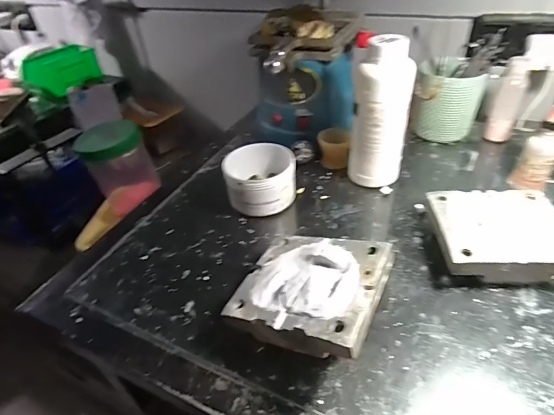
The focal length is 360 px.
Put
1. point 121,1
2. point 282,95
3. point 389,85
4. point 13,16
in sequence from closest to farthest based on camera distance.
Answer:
point 389,85, point 282,95, point 121,1, point 13,16

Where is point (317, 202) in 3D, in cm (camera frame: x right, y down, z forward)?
(5.5, -0.7, 49.9)

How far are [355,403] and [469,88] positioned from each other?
467mm

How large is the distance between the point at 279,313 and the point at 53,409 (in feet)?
3.94

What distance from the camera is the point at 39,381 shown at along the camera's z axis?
1.08m

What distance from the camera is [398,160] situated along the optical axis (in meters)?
0.50

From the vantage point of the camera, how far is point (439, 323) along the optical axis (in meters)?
0.35

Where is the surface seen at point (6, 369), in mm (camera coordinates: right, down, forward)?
(-773, 463, 1040)

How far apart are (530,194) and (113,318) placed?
0.48m

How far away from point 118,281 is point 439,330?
1.128 ft

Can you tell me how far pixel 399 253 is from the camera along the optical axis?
41.8cm

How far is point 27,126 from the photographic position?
2.750 feet

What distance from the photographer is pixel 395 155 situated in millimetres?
491

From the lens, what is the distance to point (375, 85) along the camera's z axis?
427 millimetres

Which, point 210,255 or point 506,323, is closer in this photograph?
point 506,323

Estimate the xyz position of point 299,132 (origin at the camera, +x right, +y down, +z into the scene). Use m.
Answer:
(0.035, -0.119, 0.581)

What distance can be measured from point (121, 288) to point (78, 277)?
6.3 centimetres

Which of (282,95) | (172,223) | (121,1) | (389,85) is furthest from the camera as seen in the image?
(121,1)

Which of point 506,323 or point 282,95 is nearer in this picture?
point 506,323

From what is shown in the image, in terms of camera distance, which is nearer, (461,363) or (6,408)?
(461,363)

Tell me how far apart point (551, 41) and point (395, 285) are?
473 mm

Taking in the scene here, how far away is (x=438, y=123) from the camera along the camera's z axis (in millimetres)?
570

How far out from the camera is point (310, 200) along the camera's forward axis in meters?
0.50
